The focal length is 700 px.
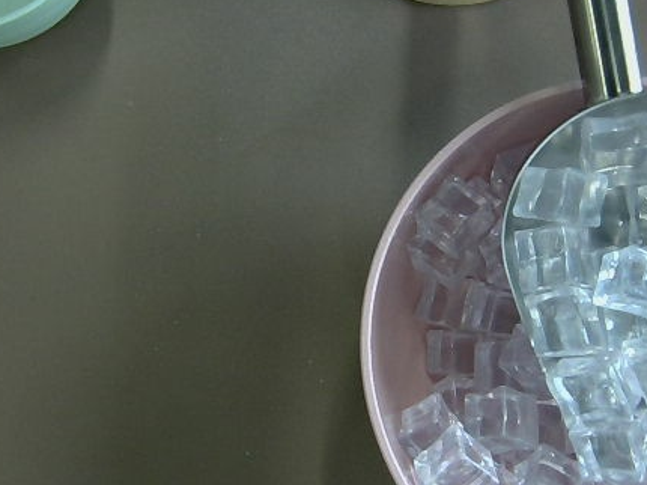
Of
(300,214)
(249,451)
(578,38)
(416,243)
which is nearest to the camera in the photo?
(578,38)

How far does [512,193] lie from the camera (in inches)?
10.35

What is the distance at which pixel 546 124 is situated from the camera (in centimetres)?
28.4

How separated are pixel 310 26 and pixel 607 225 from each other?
18.8cm

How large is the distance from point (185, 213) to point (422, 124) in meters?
0.131

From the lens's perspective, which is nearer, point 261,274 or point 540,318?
point 540,318

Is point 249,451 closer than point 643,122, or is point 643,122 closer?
point 643,122

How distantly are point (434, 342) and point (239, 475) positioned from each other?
113 millimetres

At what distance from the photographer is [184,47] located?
36.8 centimetres

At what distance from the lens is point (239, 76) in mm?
367

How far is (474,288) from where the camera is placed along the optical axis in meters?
0.303

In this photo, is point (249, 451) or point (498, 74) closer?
point (249, 451)

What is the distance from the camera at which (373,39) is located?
376 mm

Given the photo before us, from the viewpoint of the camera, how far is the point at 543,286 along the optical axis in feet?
0.872

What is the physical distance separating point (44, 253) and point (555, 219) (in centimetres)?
24.0

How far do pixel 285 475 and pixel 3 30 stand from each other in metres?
0.247

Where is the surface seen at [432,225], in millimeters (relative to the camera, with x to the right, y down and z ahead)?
(45, -7, 293)

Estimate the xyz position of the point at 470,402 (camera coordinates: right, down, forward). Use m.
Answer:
(0.061, 0.067, 0.296)

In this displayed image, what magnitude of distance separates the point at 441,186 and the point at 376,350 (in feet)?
0.247

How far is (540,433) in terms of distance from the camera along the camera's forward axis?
28.6 centimetres

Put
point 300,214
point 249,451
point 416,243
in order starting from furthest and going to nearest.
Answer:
1. point 300,214
2. point 249,451
3. point 416,243

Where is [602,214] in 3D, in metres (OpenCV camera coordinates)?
(0.105, -0.010, 0.272)

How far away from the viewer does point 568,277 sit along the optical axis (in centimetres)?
26.6
